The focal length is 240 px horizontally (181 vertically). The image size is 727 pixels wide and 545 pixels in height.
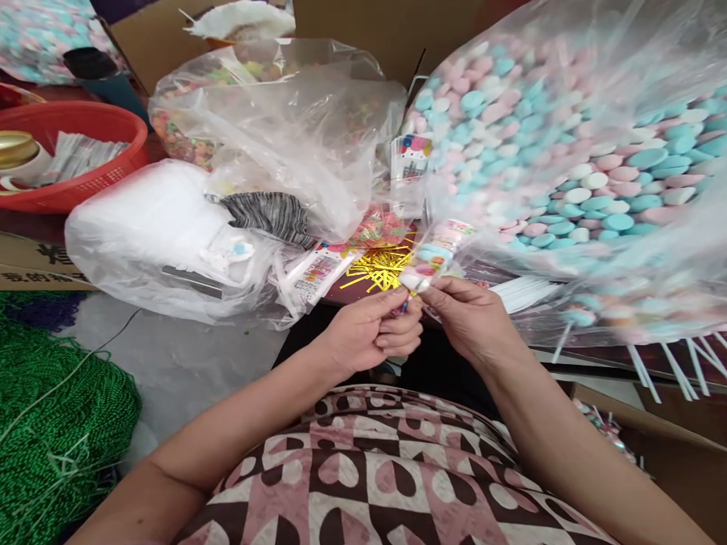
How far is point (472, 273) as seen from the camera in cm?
37.8

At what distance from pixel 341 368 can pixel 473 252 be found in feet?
0.882

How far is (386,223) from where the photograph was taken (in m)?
0.344

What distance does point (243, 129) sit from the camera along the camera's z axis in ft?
0.895

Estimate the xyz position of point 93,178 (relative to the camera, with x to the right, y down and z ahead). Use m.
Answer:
(-0.354, -0.164, 0.256)

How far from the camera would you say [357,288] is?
338mm

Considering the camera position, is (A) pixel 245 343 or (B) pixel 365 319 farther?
(A) pixel 245 343

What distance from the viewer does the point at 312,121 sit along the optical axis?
0.320 metres

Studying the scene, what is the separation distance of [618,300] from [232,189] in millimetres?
539

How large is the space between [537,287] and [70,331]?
144.9cm

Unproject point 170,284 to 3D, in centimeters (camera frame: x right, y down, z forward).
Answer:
(-26.4, 2.2, 28.4)

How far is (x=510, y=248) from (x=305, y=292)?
0.294 metres

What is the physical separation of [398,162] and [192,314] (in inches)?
15.30

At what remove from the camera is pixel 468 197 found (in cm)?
37.8

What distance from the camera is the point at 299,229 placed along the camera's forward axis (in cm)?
32.8

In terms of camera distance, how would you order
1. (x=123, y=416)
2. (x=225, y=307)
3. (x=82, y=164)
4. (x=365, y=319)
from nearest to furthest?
(x=365, y=319) < (x=225, y=307) < (x=82, y=164) < (x=123, y=416)

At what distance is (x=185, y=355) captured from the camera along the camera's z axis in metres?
0.762

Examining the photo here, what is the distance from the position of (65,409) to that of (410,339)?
1088 millimetres

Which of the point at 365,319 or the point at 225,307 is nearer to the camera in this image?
the point at 365,319

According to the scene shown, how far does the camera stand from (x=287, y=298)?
293 mm

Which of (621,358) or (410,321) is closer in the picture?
(410,321)

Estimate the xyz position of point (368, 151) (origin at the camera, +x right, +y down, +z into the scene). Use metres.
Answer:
(0.004, -0.196, 0.296)

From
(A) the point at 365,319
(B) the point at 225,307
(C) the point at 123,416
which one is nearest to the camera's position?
(A) the point at 365,319
